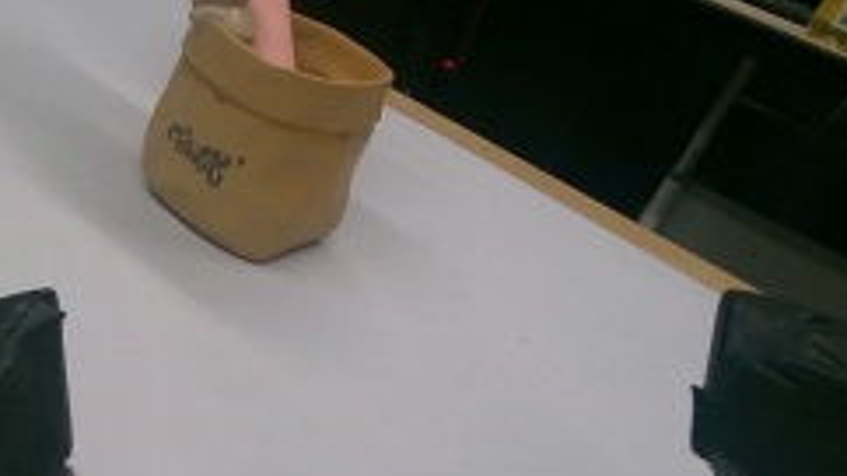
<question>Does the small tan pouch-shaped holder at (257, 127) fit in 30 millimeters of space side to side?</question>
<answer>No.</answer>
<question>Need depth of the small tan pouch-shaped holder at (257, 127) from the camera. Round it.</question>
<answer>The depth is 27 centimeters.</answer>
